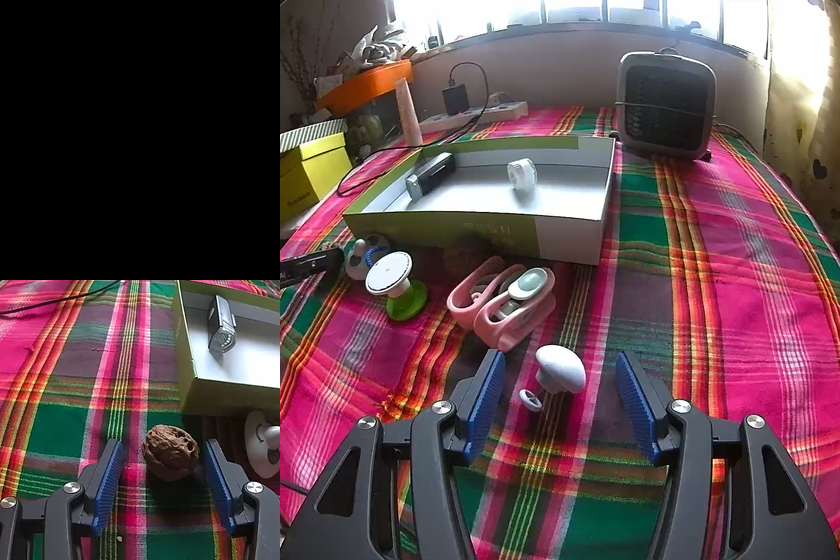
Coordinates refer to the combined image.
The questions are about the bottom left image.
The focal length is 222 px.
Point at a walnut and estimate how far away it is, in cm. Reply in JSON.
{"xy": [170, 452], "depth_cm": 10.4}
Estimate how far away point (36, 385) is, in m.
0.146
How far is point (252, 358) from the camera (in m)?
0.198
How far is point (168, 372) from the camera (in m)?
0.171
